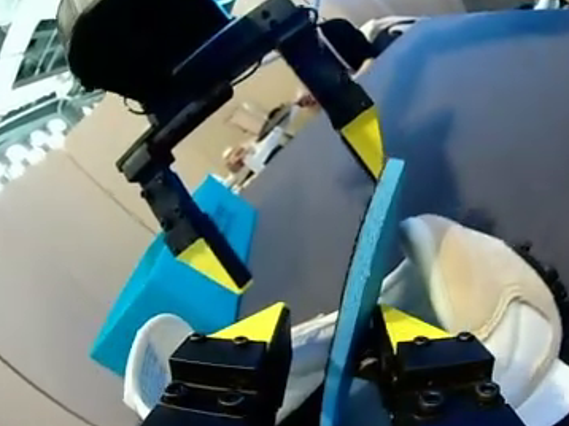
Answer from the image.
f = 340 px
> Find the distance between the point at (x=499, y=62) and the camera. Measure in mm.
334 mm
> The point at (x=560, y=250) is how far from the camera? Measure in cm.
15.6 cm
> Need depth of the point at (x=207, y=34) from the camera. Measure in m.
0.145 m
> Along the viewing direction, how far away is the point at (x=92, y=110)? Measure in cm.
226.6 cm
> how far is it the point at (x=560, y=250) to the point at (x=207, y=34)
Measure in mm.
237 mm
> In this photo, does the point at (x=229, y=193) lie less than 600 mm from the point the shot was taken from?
no
